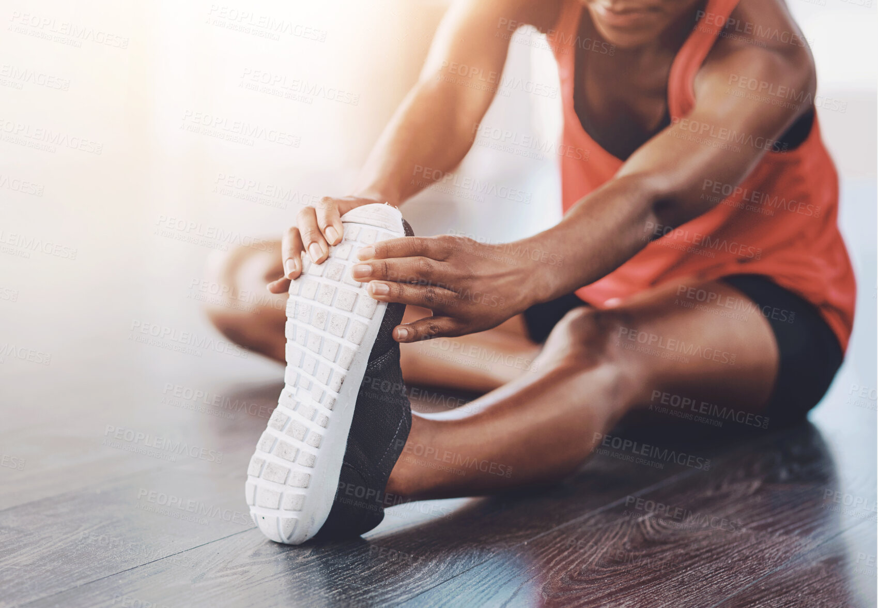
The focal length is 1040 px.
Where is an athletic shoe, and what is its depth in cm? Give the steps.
Location: (335, 399)
Opposite edges: (303, 541), (366, 207)
Apparent size = sqrt((366 - 303)**2 + (541 - 207)**2) = 340 px
True size ~ 25.9 cm
Depth = focal length * true size / apparent size = 1040 * 25.9 / 340 = 79.2 cm
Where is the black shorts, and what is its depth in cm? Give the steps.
Location: (790, 337)
Opposite edges: (524, 311), (840, 359)
Apparent size = sqrt((840 - 524)**2 + (359 - 311)**2) = 320 px
True size ~ 36.2 cm
Depth = focal length * true size / apparent size = 1040 * 36.2 / 320 = 117.7 cm
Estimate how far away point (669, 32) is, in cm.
125.8
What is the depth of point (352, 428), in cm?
81.3
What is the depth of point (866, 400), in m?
1.359
